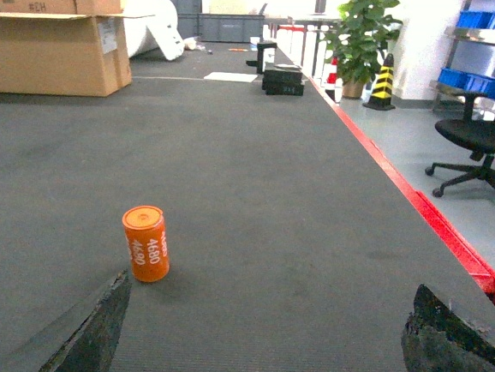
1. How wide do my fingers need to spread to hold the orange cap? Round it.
4 centimetres
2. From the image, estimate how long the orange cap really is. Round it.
9 centimetres
